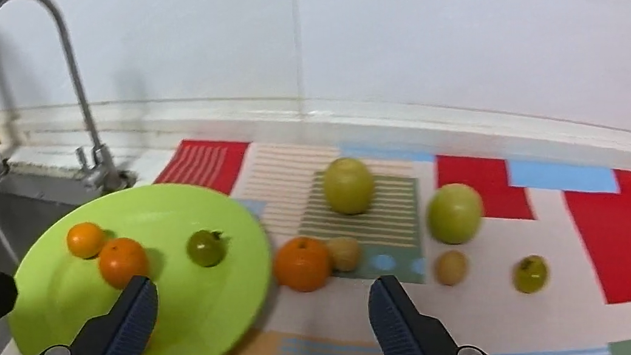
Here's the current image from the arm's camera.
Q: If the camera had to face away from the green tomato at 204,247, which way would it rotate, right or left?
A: Right.
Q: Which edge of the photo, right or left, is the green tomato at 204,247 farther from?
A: Right.
